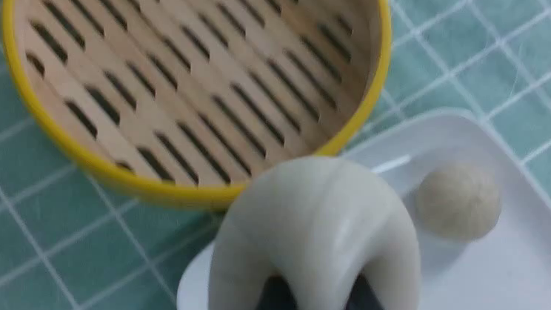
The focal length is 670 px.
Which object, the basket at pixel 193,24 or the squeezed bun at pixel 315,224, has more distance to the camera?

the basket

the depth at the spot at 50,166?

about 418 mm

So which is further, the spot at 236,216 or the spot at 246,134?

the spot at 246,134

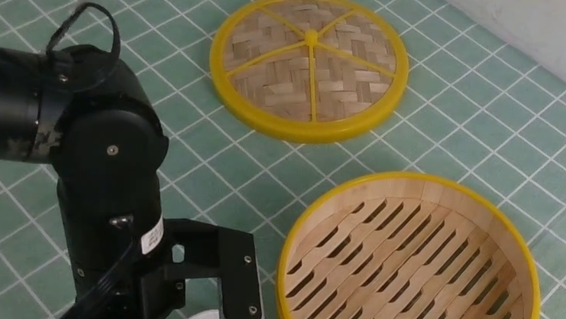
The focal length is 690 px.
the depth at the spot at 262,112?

about 749 mm

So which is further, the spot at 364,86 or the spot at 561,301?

the spot at 364,86

